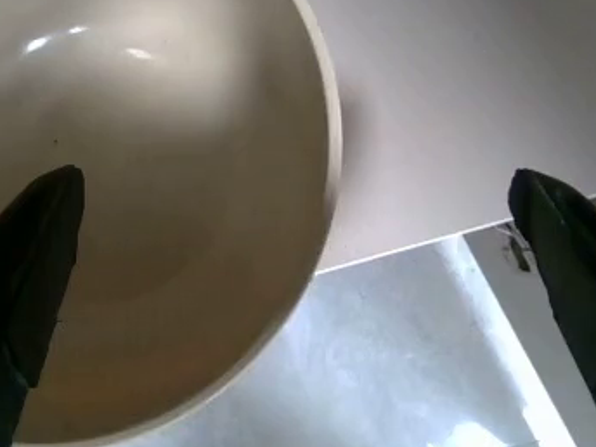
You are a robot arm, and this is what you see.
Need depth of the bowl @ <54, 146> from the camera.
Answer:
Maybe 18 centimeters.
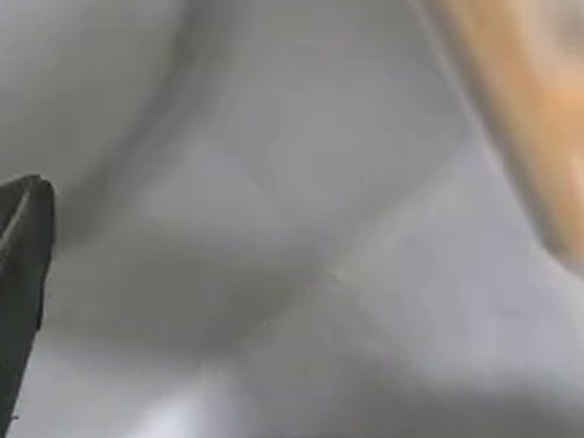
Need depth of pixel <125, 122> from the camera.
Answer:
Maybe 74 centimeters.
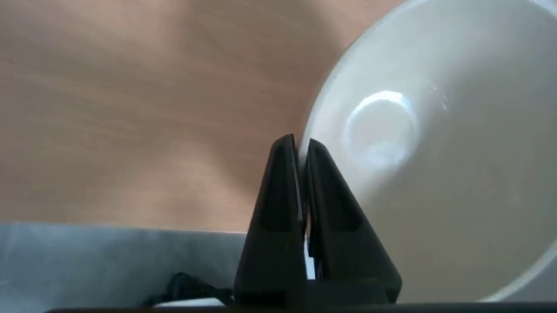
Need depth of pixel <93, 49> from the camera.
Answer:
Maybe 13 centimeters.
